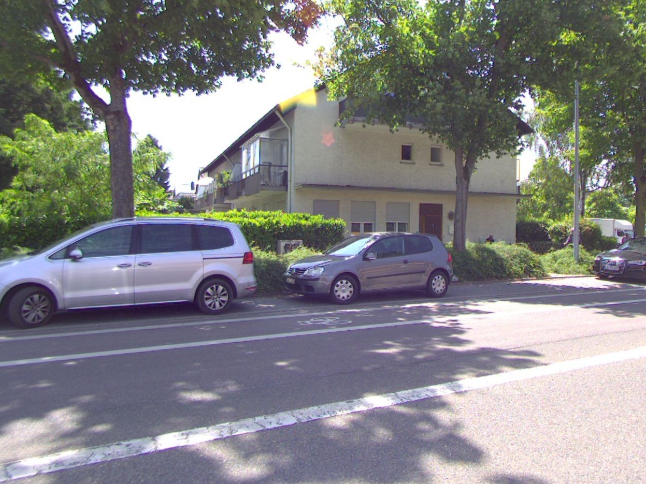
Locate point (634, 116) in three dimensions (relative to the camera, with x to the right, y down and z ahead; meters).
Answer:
(11.94, -4.62, 18.93)

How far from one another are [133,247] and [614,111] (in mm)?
17581

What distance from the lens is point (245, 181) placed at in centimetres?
2472

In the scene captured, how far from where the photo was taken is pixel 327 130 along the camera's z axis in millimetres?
22670

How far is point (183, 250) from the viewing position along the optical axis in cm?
917

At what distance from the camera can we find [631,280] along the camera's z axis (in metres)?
15.7

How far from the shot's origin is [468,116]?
14989 mm

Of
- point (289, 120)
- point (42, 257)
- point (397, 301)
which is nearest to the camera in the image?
point (42, 257)

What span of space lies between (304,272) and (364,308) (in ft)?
5.54

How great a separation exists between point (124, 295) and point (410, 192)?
1749 centimetres

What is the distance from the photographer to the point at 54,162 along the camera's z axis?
48.3 feet

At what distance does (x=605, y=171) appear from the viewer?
89.0 feet

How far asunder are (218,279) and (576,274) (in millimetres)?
12635

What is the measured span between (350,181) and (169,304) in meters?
14.1

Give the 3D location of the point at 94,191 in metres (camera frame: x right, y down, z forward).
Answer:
(-6.89, -1.49, 15.64)

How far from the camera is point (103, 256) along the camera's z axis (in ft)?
28.0

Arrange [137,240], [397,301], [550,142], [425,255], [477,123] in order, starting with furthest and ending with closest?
[550,142], [477,123], [425,255], [397,301], [137,240]

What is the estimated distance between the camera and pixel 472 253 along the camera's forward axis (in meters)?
15.9

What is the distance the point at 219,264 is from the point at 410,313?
354 centimetres

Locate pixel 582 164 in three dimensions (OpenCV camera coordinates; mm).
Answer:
(14775, -4217, 28334)

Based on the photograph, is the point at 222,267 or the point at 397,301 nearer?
the point at 222,267

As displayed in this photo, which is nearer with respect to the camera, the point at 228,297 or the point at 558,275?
the point at 228,297

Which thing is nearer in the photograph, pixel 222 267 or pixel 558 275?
pixel 222 267
